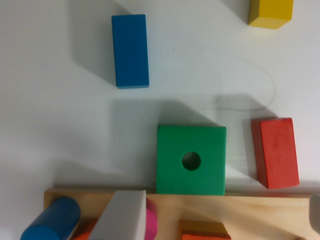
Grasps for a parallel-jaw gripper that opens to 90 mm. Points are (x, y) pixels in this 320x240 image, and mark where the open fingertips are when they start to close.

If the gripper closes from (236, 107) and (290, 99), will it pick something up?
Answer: No

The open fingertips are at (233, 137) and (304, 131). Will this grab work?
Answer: Yes

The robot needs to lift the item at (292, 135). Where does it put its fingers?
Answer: [[243, 154], [298, 146]]

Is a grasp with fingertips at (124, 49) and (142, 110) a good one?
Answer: No

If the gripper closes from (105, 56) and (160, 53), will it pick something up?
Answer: Yes

